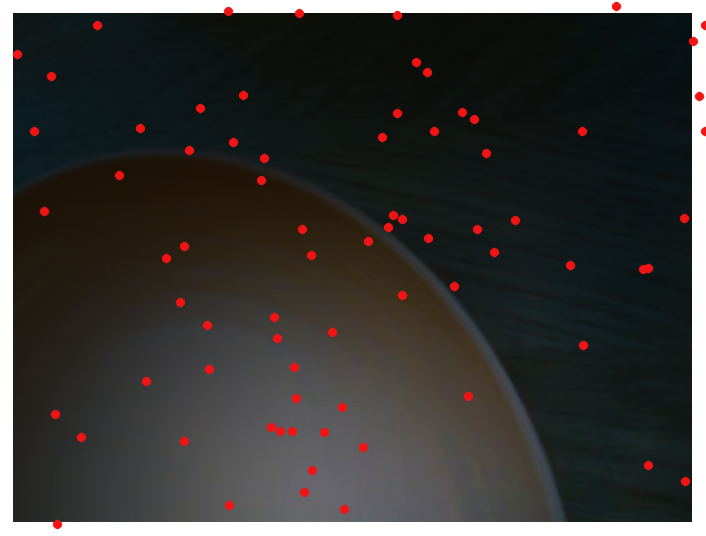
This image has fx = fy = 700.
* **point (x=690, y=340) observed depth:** 15 cm.
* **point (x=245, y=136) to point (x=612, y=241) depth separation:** 4 cm.
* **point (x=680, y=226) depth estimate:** 15 cm.
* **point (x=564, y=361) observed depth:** 16 cm.
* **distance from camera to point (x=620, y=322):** 15 cm.
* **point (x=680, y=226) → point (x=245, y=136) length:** 11 cm.
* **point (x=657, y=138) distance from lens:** 15 cm.
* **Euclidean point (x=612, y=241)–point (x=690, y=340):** 3 cm.
